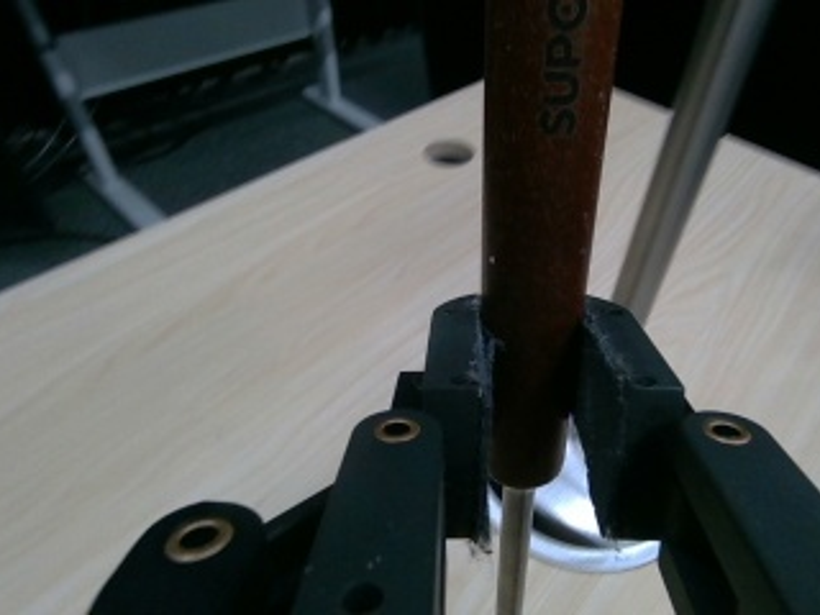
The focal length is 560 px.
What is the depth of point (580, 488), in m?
0.31
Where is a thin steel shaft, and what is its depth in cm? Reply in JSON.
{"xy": [518, 498], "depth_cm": 12.3}
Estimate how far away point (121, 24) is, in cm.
139.2
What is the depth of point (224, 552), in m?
0.05
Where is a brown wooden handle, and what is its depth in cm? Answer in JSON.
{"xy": [552, 37], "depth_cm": 7.1}
